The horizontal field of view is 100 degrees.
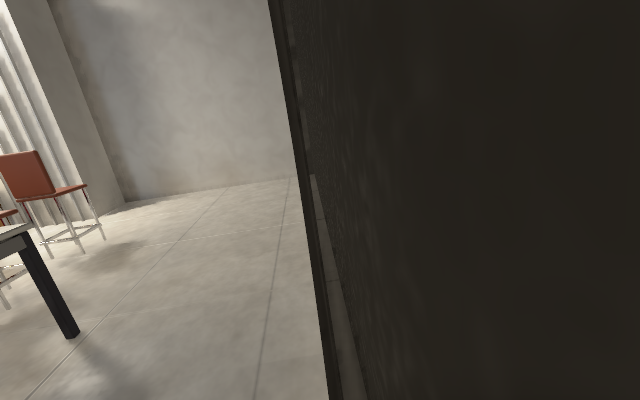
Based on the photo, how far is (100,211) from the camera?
455.7cm

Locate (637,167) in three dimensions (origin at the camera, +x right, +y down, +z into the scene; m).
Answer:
(0.097, -0.010, 0.082)

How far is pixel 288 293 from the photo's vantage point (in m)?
1.89

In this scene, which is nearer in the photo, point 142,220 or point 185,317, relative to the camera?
point 185,317

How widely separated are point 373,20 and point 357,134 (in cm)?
20.8

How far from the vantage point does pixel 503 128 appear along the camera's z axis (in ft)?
0.44

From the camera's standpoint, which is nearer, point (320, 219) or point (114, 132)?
point (320, 219)

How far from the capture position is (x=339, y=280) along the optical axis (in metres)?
1.95

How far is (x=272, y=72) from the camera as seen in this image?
15.628 ft

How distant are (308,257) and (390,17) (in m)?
2.18

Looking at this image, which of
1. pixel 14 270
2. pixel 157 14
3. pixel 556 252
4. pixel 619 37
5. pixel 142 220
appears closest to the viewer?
pixel 619 37

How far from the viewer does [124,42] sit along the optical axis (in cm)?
446.9

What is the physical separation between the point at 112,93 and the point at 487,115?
6141 millimetres

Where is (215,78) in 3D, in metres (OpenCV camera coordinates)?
(-1.841, -2.140, 4.729)

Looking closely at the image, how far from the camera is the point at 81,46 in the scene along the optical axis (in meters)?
4.44

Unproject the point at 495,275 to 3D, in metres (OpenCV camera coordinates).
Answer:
(0.103, 0.044, 0.158)

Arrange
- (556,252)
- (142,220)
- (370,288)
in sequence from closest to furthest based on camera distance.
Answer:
1. (556,252)
2. (370,288)
3. (142,220)

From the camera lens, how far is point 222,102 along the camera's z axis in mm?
4856

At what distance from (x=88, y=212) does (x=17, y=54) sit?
2359 mm

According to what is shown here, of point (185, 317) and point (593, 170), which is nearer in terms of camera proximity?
point (593, 170)

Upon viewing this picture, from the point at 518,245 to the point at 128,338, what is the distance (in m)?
2.19

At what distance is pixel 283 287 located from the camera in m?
1.96

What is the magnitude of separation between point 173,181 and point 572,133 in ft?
19.43
